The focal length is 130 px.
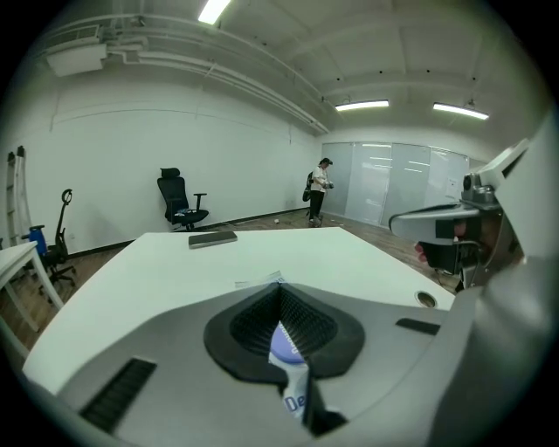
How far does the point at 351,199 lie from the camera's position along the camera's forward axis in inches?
148.58

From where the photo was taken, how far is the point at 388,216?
310.0cm

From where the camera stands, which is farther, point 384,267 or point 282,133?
point 282,133

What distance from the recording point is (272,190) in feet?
11.14

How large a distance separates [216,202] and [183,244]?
7.443ft

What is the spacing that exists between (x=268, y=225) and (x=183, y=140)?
7.464ft

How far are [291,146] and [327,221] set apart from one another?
2.35 m

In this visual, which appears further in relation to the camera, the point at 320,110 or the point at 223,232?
the point at 320,110

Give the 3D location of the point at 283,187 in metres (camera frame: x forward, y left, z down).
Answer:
(3.630, -0.157, -0.969)

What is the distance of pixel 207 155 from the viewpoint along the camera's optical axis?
204.5cm

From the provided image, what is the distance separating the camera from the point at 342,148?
11.904 ft

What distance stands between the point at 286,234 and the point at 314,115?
4.60m

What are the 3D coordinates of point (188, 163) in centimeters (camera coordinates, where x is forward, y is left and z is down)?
(185.7, 150.1, -97.4)

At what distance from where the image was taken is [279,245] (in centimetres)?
43.8

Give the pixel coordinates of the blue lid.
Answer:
[283,347]

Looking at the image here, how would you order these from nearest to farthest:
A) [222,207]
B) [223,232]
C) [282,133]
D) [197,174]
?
[223,232] → [197,174] → [222,207] → [282,133]

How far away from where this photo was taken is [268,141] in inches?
112.30

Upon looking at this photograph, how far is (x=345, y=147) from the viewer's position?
3561 mm
